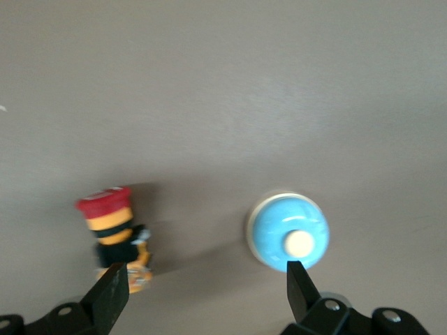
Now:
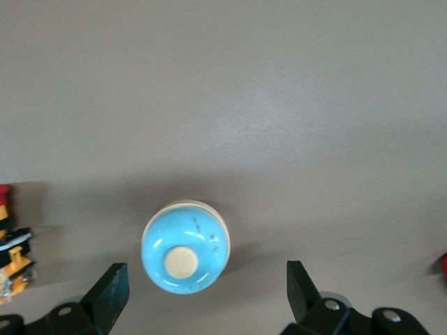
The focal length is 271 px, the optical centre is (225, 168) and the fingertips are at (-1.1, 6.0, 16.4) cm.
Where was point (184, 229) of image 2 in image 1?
[297, 215]
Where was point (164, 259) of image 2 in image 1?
[283, 242]
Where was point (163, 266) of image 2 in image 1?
[282, 248]
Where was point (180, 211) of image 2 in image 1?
[286, 200]
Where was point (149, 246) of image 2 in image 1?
[266, 233]
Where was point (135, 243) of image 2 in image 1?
[237, 233]
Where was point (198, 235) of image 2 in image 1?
[309, 219]
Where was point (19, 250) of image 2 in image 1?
[145, 245]
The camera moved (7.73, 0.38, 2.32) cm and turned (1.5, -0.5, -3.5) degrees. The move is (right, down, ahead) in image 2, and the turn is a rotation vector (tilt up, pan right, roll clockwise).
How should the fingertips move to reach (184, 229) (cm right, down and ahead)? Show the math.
Same point in image 1: (297, 215)
Lens distortion: small
Without the rotation = (297, 215) rotated by (-1.5, 0.5, 3.5) degrees = (297, 227)
Shift in x = 297 - 184 = 113 px
Pixels from centre = 297 - 225 = 72 px
Depth = (focal length × move right - pixels from centre × move ahead) / shift = (271 × 7.73 - 72 × 2.32) / 113 = (2094.83 - 167.04) / 113 = 1927.79 / 113 = 17.1 cm
Right of the camera = (x - centre x) × depth / focal length = (184 - 225) × 17.1 / 271 = -2.6 cm
Down from the camera = (y - centre y) × depth / focal length = (229 - 168) × 17.1 / 271 = 3.8 cm
Offset = (right, down, depth) - fingertips = (-2.6, 3.8, 17.1) - (-1.1, 6.0, 16.4) = (-1.5, -2.2, 0.7) cm
Would closing now pinch that exact spot? no
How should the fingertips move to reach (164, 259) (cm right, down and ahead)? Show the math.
Same point in image 1: (283, 242)
Lens distortion: small
Without the rotation = (283, 242) rotated by (-1.5, 0.5, 3.5) degrees = (281, 253)
Shift in x = 281 - 164 = 117 px
Pixels from centre = 281 - 225 = 56 px
Depth = (focal length × move right - pixels from centre × move ahead) / shift = (271 × 7.73 - 56 × 2.32) / 117 = (2094.83 - 129.92) / 117 = 1964.91 / 117 = 16.8 cm
Right of the camera = (x - centre x) × depth / focal length = (164 - 225) × 16.8 / 271 = -3.8 cm
Down from the camera = (y - centre y) × depth / focal length = (259 - 168) × 16.8 / 271 = 5.6 cm
Offset = (right, down, depth) - fingertips = (-3.8, 5.6, 16.8) - (-1.1, 6.0, 16.4) = (-2.7, -0.4, 0.4) cm
Would closing now pinch that exact spot? maybe
